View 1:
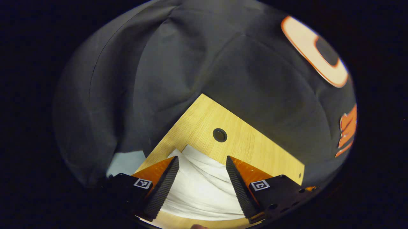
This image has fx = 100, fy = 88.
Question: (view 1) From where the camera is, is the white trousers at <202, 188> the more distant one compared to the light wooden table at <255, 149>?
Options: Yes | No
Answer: No

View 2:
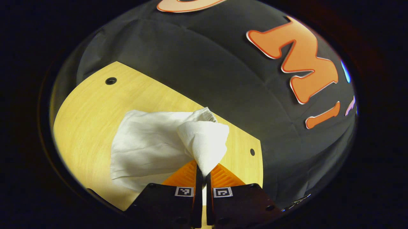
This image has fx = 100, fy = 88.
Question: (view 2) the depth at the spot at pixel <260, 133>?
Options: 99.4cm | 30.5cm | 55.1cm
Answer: 55.1cm

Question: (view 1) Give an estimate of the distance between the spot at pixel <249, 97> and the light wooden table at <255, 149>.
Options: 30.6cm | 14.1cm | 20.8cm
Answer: 20.8cm

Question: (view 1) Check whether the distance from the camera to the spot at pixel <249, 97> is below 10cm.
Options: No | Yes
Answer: No

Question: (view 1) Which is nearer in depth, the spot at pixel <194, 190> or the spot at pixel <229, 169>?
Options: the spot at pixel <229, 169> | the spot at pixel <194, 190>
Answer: the spot at pixel <229, 169>

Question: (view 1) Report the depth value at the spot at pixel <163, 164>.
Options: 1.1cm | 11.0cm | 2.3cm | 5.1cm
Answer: 11.0cm

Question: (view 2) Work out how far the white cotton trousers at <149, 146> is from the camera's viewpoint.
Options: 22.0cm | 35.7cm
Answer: 22.0cm

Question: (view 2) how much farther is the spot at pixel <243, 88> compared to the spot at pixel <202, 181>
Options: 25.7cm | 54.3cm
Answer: 25.7cm

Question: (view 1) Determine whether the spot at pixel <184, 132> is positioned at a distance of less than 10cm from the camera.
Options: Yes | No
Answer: No

